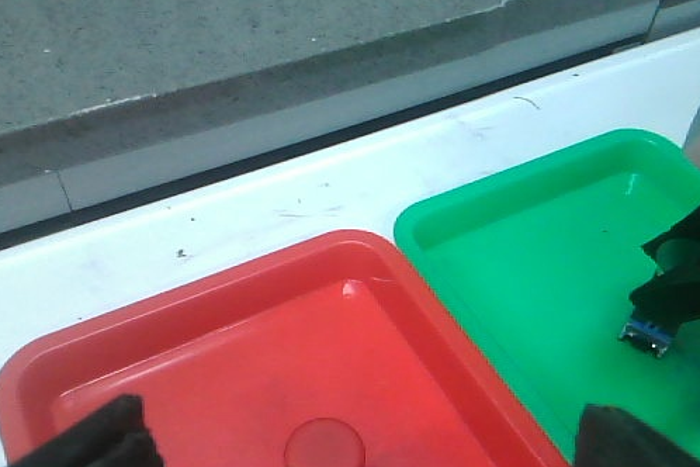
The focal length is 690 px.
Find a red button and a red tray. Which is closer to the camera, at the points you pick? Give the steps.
Red button: at (325, 452), depth ≈ 32.0 cm
Red tray: at (322, 328), depth ≈ 45.9 cm
Comparison: 32.0 < 45.9
Closer: red button
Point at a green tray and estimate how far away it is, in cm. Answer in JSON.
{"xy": [529, 251], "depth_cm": 51.4}
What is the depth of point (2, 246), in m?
0.496
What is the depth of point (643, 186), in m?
0.568
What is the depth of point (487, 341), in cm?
43.1
